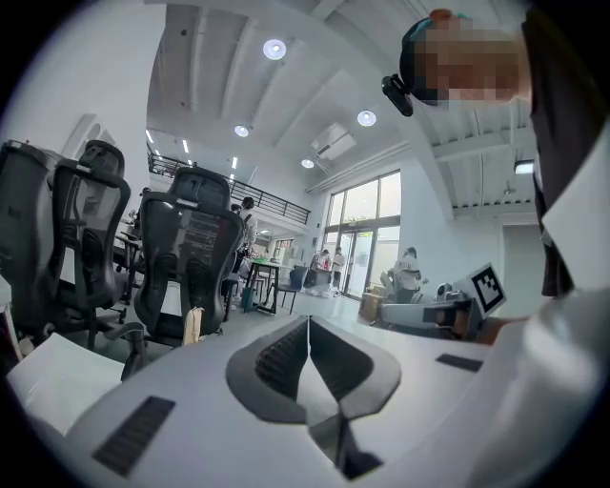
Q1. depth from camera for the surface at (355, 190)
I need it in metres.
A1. roughly 5.06 m

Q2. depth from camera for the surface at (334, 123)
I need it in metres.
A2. roughly 3.49 m

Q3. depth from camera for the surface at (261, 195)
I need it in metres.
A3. roughly 5.53 m

